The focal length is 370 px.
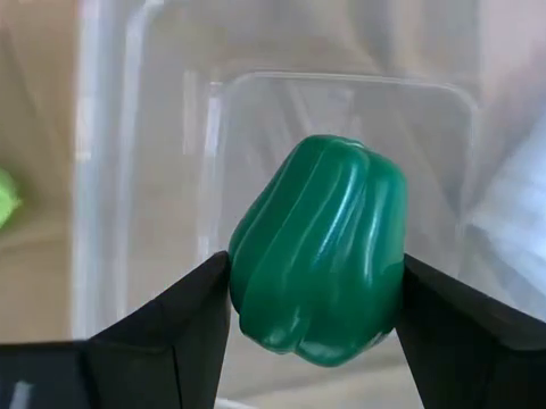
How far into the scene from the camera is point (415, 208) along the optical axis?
6.89 inches

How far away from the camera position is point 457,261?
0.17 meters

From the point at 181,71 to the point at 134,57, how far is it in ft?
0.09

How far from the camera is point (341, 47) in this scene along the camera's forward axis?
175 millimetres

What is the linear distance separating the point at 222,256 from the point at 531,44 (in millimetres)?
167

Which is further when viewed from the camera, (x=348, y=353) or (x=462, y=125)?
(x=462, y=125)

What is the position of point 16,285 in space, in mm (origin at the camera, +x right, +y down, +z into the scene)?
(-149, 47, 215)

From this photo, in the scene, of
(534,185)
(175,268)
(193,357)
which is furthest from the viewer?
(175,268)

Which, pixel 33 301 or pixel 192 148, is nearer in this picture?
pixel 192 148

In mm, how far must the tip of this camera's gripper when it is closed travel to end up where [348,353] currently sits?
27

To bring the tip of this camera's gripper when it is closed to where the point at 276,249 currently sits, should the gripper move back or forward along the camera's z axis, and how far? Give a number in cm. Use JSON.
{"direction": "back", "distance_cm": 2.1}

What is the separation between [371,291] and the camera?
0.280 feet

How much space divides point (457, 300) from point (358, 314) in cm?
2.2

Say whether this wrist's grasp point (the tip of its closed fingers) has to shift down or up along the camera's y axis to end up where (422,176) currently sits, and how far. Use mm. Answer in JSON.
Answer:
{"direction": "up", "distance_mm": 32}

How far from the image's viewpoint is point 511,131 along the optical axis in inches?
6.53

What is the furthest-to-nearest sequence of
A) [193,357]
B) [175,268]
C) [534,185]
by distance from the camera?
[175,268] → [534,185] → [193,357]

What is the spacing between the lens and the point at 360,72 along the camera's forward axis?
174 millimetres

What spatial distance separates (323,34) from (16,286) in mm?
220

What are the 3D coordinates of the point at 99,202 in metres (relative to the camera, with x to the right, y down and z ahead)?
(-0.094, -0.001, 0.202)

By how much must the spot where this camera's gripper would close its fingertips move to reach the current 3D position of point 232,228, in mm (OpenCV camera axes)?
(-33, -6, 82)

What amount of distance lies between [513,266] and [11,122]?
27.2 cm

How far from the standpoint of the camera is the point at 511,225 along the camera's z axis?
16.9 centimetres

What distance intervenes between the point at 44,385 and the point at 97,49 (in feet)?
0.65

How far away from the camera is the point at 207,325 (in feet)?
0.26

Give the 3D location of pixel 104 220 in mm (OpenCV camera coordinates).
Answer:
(-92, 9, 202)

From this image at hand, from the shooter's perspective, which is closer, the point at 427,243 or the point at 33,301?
the point at 427,243

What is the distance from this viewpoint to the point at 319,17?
176 millimetres
